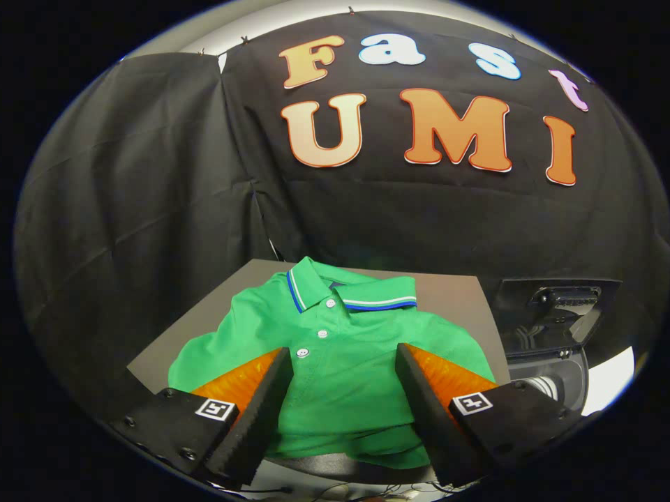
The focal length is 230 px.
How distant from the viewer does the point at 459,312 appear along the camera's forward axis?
254mm

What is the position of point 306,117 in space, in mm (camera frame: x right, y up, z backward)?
(-115, 600, -746)

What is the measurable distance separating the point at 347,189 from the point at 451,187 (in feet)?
1.285

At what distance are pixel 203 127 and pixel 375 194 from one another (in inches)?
29.29

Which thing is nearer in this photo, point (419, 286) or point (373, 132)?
point (419, 286)

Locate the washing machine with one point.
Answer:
[549, 328]

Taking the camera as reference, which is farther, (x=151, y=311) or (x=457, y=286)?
(x=151, y=311)

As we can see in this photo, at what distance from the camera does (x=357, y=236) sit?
94.9cm

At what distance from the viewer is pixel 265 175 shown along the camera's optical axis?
0.944 m

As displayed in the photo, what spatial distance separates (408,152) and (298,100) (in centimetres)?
50.3

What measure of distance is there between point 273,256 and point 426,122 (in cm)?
96.4

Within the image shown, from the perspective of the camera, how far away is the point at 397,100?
2.014ft

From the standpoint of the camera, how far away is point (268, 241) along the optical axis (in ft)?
3.538

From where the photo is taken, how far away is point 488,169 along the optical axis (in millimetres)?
614

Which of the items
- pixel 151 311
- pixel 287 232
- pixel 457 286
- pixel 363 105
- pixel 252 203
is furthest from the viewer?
pixel 287 232

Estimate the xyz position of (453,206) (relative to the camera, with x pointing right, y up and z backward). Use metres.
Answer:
(0.422, 0.190, -0.731)

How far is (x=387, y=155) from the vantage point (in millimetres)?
735

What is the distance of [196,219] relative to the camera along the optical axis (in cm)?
72.7

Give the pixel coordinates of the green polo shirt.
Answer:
(337, 348)
